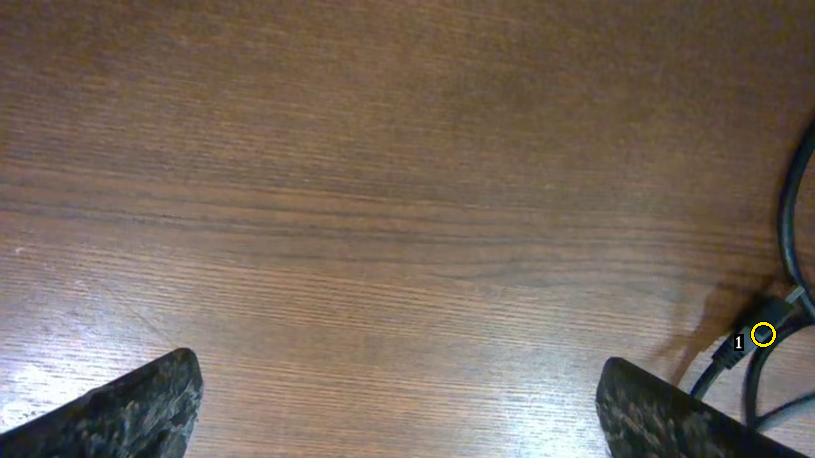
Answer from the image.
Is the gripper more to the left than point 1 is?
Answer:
Yes.
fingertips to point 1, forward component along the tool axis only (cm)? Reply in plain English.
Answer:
Something like 10cm.
